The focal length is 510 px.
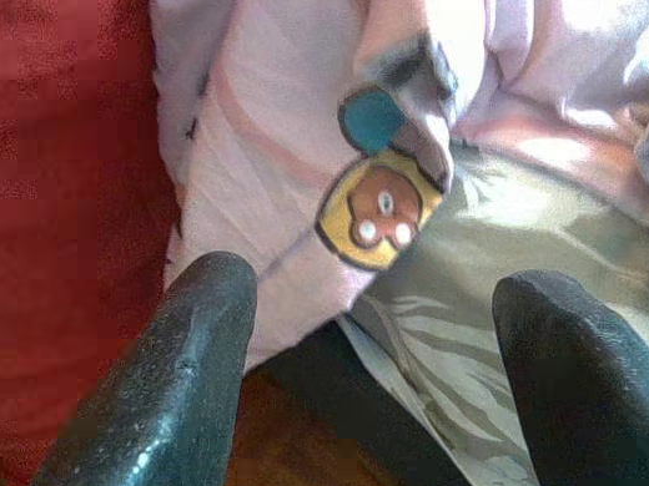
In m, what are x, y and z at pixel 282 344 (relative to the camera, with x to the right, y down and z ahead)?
(-0.028, 0.067, 0.329)

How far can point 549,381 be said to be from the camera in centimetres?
7.9

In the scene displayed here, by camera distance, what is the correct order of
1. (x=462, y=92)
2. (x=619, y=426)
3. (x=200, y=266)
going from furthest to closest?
(x=462, y=92) → (x=200, y=266) → (x=619, y=426)

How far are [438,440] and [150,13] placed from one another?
1.220 feet

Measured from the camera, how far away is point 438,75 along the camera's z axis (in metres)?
0.210

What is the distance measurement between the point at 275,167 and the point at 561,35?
168 millimetres

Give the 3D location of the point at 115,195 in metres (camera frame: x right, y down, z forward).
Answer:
(-0.163, -0.037, 0.395)

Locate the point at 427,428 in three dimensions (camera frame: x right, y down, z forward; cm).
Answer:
(8.2, 14.8, 39.5)

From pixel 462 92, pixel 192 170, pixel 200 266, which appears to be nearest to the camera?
pixel 200 266

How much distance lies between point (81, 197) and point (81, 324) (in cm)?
11.8

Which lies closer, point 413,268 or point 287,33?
point 287,33

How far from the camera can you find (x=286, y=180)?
0.878 ft

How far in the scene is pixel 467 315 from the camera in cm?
30.1

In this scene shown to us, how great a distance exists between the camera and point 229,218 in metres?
0.282

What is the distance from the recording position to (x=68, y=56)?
301 millimetres

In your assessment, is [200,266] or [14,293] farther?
[14,293]

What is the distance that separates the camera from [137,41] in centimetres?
33.8

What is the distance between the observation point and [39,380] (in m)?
0.425

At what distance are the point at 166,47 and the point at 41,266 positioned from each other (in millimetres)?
180

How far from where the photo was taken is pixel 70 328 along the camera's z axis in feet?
1.368

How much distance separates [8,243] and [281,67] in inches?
8.97

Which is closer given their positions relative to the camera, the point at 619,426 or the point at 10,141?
the point at 619,426

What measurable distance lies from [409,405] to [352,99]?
252mm
